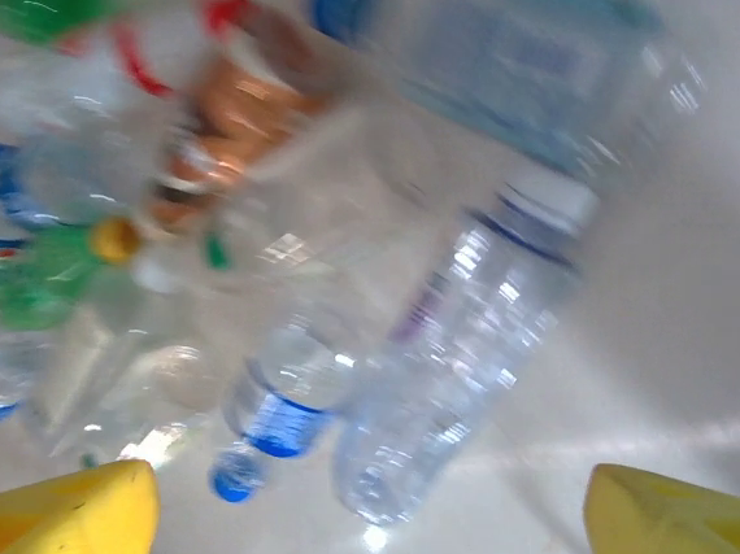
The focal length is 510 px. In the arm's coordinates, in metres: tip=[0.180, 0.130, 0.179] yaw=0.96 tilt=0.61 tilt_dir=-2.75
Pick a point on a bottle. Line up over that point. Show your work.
Bottle: at (479, 318)
Going straight down, the gripper lands at: (554, 331)
Offset right in the picture ≈ -0.036 m
Offset up in the picture ≈ 0.003 m
Picture right, in the arm's axes = (cos(yaw), sin(yaw)) = (cos(0.96), sin(0.96)) = (0.574, 0.819)
Picture up, in the arm's axes = (-sin(yaw), cos(yaw)) = (-0.819, 0.574)
Move = offset right · picture right + offset up · picture up = -0.036 · (0.574, 0.819) + 0.003 · (-0.819, 0.574) = (-0.023, -0.028) m
Target = tip + move = (0.180, 0.130) + (-0.023, -0.028) = (0.157, 0.102) m
Distance to move = √((-0.023)² + (-0.028)²) = 0.036 m
Lined up to begin with (within 0.02 m)? 0.036 ≥ 0.02, so no
